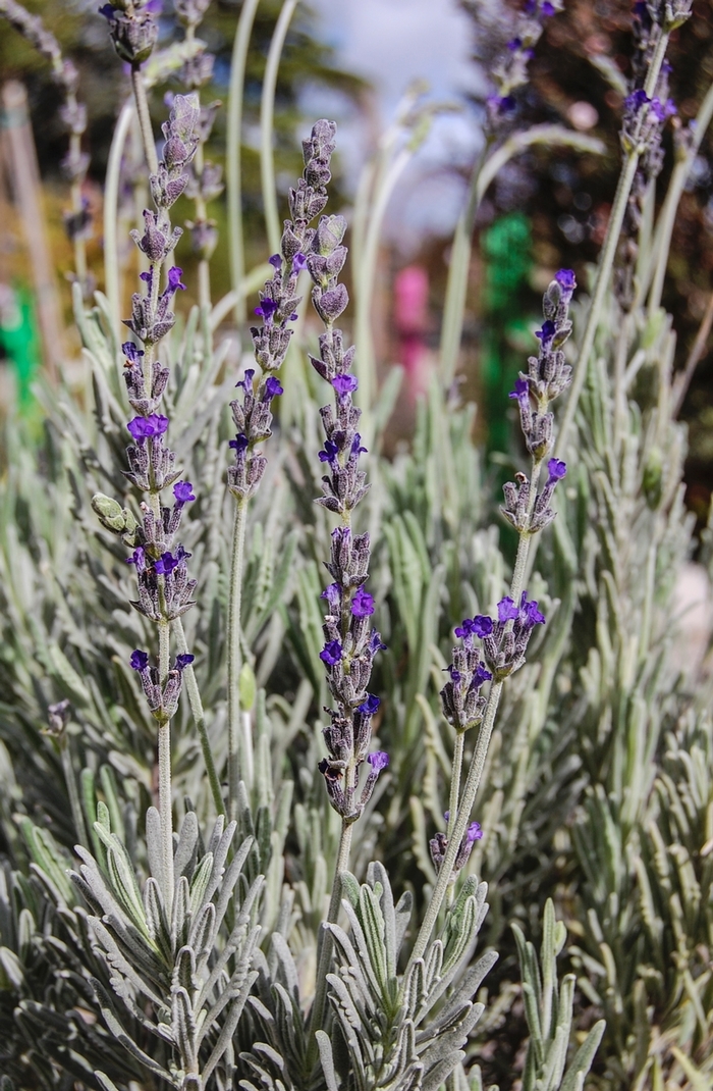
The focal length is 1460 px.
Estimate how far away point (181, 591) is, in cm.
34.5
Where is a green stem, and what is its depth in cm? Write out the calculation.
Position in the image: (478, 751)
Endpoints: (403, 979), (539, 460)
Span in the image = √((539 - 403)² + (979 - 460)²) = 537 px
True span ≈ 12.6 cm
Distance = focal length × true span / span in the image = 1460 × 12.6 / 537 = 34.3 cm
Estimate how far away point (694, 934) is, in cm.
44.9
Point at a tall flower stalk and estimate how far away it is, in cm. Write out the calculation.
Position in the image: (345, 583)
Endpoints: (313, 1061), (332, 125)
Span in the image = √((332 - 313)² + (1061 - 125)²) = 936 px
True span ≈ 21.8 cm
Distance = focal length × true span / span in the image = 1460 × 21.8 / 936 = 34.0 cm
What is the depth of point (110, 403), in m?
0.470
